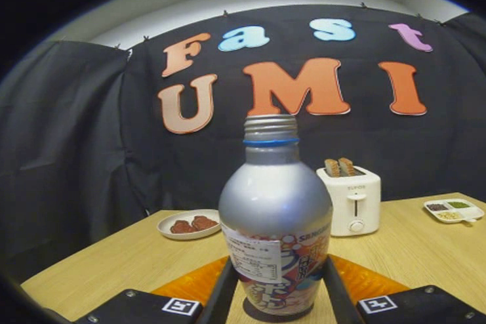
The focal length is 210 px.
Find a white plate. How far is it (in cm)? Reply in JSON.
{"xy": [210, 213], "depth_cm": 67.1}
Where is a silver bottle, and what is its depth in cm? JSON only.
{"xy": [275, 205], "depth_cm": 9.7}
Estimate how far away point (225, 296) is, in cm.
10.2
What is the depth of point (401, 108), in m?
0.590
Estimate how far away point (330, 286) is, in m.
0.109
